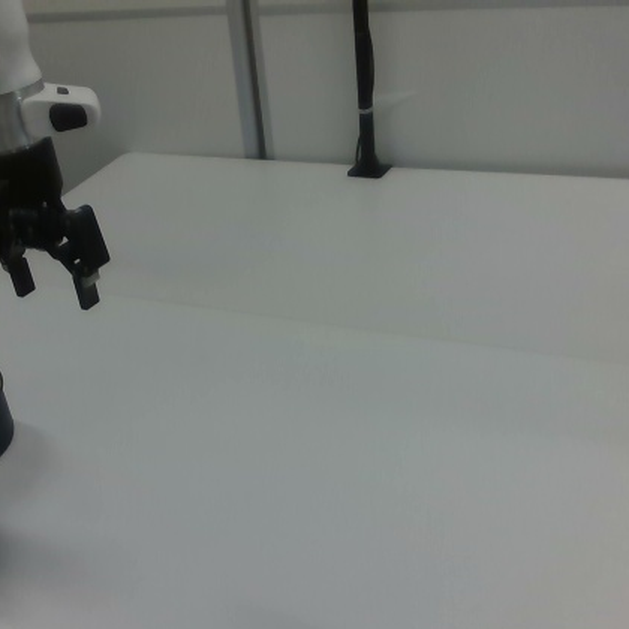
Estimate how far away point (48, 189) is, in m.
0.841
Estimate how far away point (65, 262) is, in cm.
86.9
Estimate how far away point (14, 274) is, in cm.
92.9
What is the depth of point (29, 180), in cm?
82.6
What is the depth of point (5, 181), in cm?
82.3
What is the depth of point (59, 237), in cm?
87.3
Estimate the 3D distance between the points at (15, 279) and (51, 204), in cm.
11.8
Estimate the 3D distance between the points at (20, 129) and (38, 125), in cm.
1.6
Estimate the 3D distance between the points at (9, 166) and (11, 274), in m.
0.145
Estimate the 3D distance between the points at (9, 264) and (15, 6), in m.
0.260
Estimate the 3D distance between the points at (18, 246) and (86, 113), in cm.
16.7
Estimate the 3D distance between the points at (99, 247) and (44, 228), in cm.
5.6
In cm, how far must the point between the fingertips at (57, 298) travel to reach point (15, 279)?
4.9
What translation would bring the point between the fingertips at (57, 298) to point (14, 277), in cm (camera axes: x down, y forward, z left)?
-2.2, 0.5, 4.6
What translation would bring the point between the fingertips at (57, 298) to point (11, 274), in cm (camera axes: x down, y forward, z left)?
-2.5, 0.5, 4.8
